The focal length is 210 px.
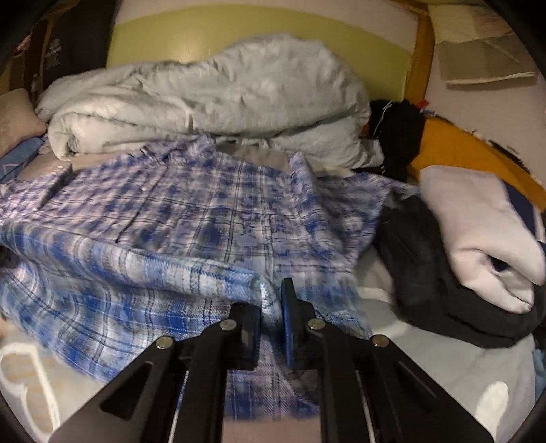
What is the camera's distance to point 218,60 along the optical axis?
482 millimetres

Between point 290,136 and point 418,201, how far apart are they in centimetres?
40.9

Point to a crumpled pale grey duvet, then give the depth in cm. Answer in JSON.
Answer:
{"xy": [204, 99], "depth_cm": 46.7}

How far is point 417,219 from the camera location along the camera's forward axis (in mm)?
192

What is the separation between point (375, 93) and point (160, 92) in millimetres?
911

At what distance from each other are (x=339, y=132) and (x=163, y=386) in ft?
1.934

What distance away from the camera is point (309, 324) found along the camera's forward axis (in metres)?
0.078

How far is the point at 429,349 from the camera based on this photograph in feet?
0.424

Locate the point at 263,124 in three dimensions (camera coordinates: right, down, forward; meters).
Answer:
(-0.019, -0.277, 0.500)

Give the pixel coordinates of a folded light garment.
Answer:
(484, 232)

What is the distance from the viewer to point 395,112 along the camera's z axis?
59.9 cm

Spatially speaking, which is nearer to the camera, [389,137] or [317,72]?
[317,72]

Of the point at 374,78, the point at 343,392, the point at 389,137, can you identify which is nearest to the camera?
the point at 343,392

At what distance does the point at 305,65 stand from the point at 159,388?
638 mm

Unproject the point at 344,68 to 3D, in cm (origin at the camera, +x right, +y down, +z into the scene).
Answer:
(20.4, -44.6, 42.1)

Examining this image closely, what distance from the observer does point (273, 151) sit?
46.1 centimetres

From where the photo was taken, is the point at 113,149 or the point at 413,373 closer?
the point at 413,373

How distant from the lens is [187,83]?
0.492m

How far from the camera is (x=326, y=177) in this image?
1.248 feet
